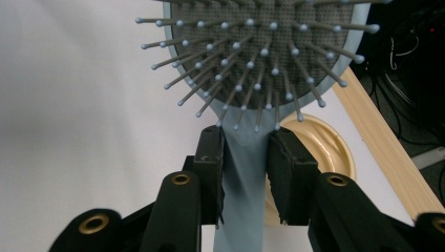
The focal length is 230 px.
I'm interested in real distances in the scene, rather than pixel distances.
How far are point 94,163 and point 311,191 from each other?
0.252m

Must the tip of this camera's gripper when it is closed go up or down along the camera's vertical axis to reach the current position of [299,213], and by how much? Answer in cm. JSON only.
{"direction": "down", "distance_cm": 2.1}

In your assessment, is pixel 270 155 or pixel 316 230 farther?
pixel 270 155

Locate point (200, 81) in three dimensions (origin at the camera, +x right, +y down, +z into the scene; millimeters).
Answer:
(-9, -17, 88)

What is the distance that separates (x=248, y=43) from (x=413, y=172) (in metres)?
0.432

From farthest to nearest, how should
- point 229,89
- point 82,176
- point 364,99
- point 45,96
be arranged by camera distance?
1. point 364,99
2. point 45,96
3. point 82,176
4. point 229,89

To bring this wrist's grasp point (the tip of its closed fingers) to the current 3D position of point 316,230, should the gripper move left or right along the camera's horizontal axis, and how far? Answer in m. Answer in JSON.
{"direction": "right", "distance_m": 0.018}

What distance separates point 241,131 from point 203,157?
0.071 ft

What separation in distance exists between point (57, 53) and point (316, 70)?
348 mm

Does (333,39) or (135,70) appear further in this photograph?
(135,70)

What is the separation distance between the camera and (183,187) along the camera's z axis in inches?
2.48

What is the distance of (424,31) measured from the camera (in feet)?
4.054

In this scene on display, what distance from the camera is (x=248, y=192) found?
0.087 m

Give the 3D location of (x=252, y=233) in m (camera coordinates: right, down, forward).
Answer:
(0.012, 0.042, 0.088)

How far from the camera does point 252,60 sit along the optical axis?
78mm

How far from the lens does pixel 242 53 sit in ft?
0.263

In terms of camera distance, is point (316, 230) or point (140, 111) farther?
point (140, 111)

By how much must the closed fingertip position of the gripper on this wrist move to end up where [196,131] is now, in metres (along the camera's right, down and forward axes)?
(-0.043, 0.001, 0.184)

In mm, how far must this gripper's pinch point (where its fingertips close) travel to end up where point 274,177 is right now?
33

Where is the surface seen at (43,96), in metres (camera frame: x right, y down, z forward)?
(-0.217, -0.036, 0.275)

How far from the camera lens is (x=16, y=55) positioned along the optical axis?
0.289 metres

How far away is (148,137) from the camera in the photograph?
0.280 m

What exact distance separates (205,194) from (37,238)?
0.238 meters

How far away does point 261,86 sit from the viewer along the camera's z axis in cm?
8.4

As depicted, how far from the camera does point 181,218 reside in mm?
52

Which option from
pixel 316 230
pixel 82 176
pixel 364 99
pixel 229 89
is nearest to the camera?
pixel 316 230

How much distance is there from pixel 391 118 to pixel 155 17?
151.4 centimetres
